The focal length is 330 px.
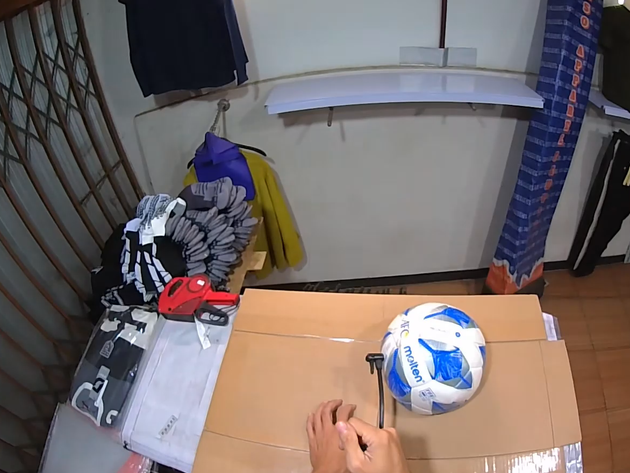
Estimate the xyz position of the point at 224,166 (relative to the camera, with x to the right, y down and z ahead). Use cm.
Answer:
(-37.9, -29.2, 131.5)

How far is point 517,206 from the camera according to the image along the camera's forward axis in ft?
4.50

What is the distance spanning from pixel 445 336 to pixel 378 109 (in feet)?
4.17

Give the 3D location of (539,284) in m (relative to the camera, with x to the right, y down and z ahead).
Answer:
(1.369, 0.283, 1.674)

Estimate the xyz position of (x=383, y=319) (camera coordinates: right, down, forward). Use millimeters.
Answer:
(152, 185, 713)

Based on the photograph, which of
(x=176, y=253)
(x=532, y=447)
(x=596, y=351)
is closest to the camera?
(x=532, y=447)

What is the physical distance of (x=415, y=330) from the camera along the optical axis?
0.53m

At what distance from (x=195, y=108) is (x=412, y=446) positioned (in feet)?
5.57

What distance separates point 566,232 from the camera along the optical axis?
158.3cm

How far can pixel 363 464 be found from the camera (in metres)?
0.33

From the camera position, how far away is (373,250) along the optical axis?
1.92m

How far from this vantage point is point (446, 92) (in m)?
1.38

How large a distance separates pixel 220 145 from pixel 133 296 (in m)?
0.69

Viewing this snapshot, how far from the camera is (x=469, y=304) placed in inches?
27.19

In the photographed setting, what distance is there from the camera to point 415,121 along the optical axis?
1528mm

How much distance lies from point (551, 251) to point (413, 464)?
1.78 meters

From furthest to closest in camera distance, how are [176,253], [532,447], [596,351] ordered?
[596,351]
[176,253]
[532,447]

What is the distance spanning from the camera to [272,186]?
4.964ft

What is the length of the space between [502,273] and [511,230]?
0.24 meters

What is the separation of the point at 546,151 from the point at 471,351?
1.17 metres

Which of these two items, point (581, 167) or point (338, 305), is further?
point (581, 167)

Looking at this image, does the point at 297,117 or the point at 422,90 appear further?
the point at 297,117

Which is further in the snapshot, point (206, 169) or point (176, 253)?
point (206, 169)
